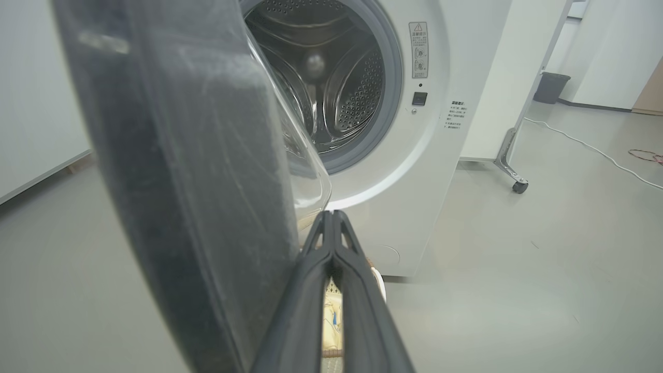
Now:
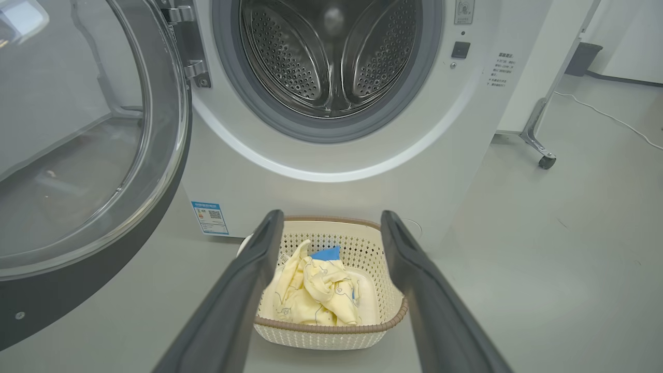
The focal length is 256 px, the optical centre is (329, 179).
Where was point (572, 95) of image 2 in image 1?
[544, 122]
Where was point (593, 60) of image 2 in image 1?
[563, 89]
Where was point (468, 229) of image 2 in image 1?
[446, 254]
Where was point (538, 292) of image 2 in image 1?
[513, 313]
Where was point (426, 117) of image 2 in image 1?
[395, 154]
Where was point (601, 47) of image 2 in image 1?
[569, 77]
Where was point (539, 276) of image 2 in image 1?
[514, 298]
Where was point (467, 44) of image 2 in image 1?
[424, 94]
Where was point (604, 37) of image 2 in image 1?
[571, 68]
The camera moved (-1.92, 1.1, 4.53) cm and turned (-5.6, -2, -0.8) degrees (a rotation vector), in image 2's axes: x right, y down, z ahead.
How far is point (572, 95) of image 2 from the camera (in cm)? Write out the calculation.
In image 1: (544, 122)
Lens distortion: too large to triangulate
Depth ≈ 186.0 cm
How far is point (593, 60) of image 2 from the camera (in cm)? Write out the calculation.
In image 1: (563, 89)
Lens distortion: too large to triangulate
Depth ≈ 260.3 cm
